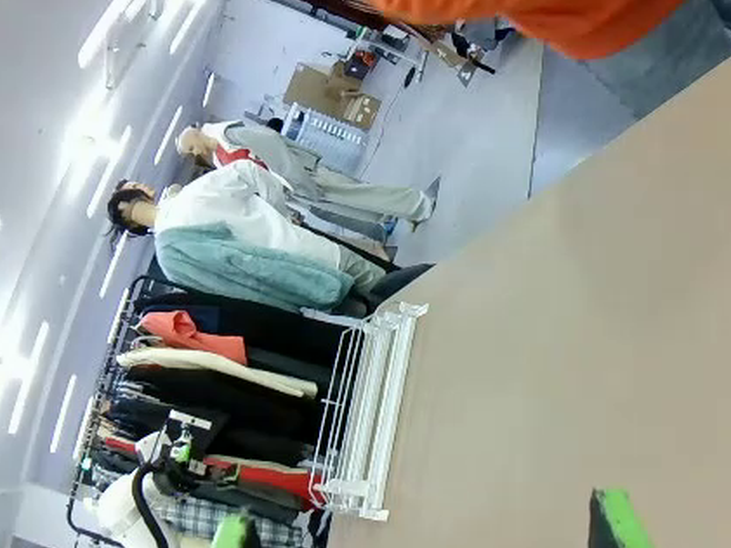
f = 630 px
**Let me know whether the surface at (233, 207) is farther from the camera than 70 cm.
[A] No
[B] Yes**
B

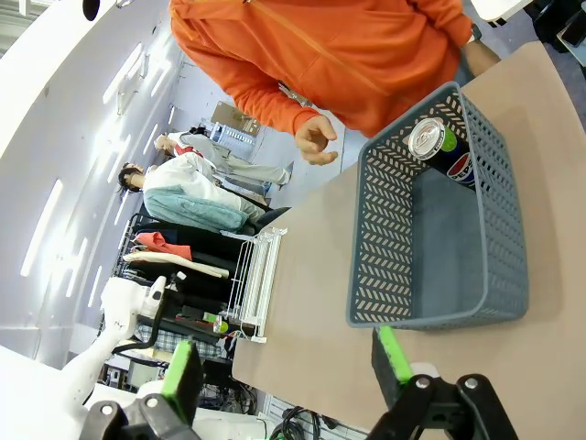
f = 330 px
**Let me know whether the surface at (365, 87) is farther from the camera than 30 cm.
[A] Yes
[B] No**
A

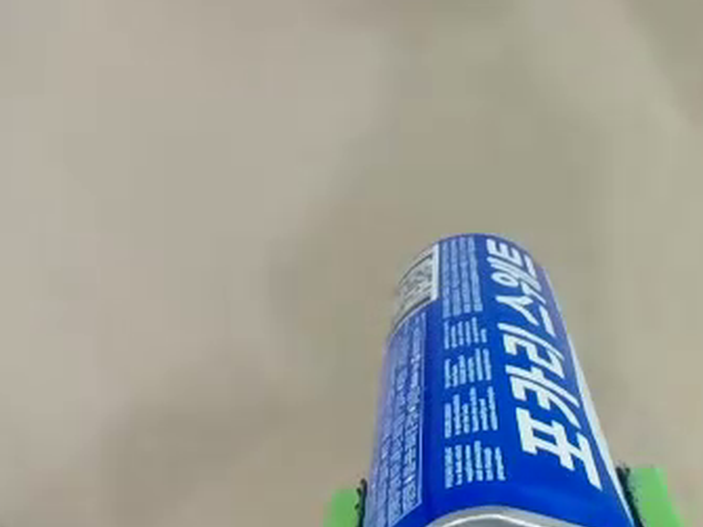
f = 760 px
**Let me know whether the surface at (500, 114) is farther from the camera than 15 cm.
[A] Yes
[B] No**
A

